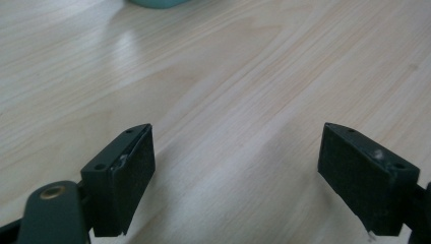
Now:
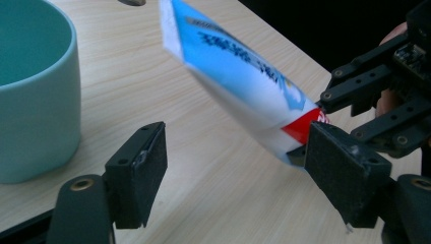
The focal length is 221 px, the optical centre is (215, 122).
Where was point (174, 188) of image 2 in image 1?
[306, 11]
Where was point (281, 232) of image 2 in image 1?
out of view
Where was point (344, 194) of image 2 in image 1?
on the gripper
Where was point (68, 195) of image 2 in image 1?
on the gripper
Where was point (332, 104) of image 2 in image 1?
moved
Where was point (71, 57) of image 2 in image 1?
out of view
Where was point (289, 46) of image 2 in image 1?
out of view
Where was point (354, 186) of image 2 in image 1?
on the gripper
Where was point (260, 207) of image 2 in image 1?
[416, 26]
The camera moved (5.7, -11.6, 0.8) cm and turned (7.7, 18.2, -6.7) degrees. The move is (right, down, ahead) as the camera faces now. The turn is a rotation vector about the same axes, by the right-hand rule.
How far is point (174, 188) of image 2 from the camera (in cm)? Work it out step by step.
In image 1: (306, 11)
Lens distortion: small
Without the rotation = (306, 11) rotated by (-7.7, -18.2, 6.7) degrees = (238, 59)
Shift in y = 59 - 188 = -129 px
Pixels from centre = 59 - 122 = -63 px
Depth = (focal length · move down - pixels from centre · move ahead) / shift = (221 · (-11.6) - (-63) · 0.8) / (-129) = (-2563.6 - (-50.4)) / (-129) = -2513.2 / (-129) = 19.5 cm
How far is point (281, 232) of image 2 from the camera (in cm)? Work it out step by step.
In image 1: out of view, so can't triangulate
Depth by eye ≈ 20.6 cm
